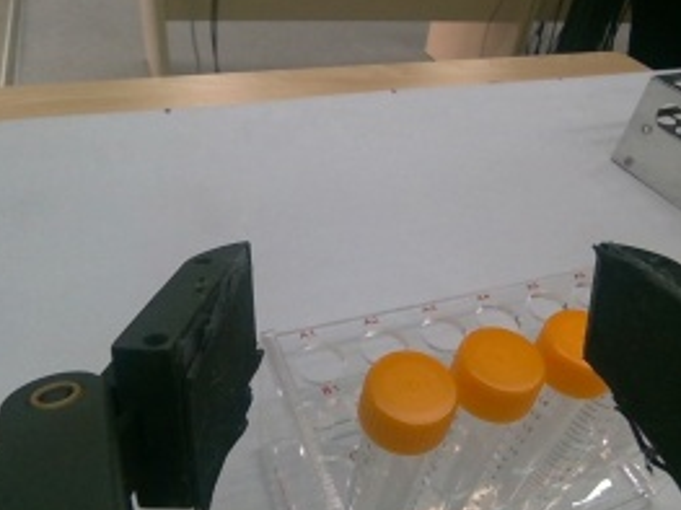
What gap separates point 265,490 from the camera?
8.82 inches

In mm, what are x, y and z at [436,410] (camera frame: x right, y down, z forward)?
(20, 33, 117)

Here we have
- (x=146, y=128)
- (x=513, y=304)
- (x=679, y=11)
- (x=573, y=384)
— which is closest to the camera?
(x=573, y=384)

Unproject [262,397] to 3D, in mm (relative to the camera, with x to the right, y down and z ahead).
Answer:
(-35, 65, 256)

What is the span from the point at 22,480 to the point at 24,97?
0.503 m

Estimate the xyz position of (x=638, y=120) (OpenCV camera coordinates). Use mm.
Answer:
(234, -106, 434)

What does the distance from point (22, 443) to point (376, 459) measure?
0.086 m

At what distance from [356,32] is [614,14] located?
1.315 metres

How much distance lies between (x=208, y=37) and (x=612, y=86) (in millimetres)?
1265

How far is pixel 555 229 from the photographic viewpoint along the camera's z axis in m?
0.382

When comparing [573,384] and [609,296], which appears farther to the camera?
[573,384]

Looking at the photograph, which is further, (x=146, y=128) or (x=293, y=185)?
(x=146, y=128)

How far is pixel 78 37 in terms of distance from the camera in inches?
86.37

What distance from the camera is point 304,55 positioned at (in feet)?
7.528

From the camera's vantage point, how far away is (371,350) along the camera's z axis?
194mm

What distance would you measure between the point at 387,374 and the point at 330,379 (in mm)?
62

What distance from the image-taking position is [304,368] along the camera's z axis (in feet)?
0.608

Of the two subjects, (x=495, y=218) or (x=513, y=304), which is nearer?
(x=513, y=304)

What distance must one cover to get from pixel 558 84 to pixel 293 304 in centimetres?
42.0

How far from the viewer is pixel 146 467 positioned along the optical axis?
7.2 cm

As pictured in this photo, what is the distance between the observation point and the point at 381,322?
0.203 meters

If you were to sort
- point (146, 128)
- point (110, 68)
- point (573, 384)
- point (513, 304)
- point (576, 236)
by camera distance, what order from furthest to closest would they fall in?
point (110, 68) > point (146, 128) > point (576, 236) > point (513, 304) > point (573, 384)

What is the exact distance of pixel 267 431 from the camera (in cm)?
24.4
